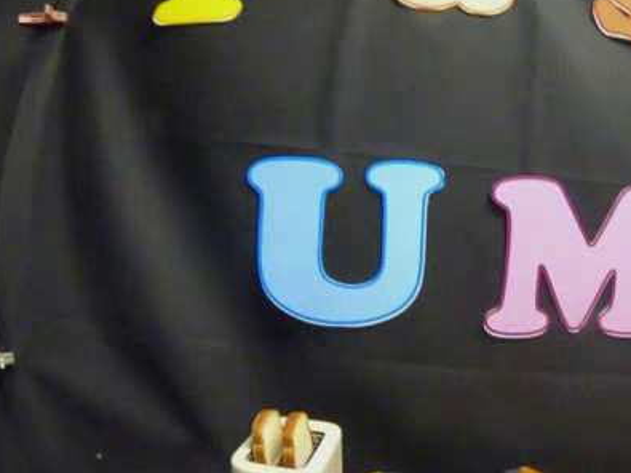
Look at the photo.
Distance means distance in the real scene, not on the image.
dist pixel (537, 27) to pixel (232, 128)? No need to be exact. My estimate is 0.58 m.
What's the depth to pixel (537, 27)? No need to be exact. 0.79 m, roughly.
Camera-to-pixel (232, 128) range? No need to be exact. Its depth is about 0.87 m.
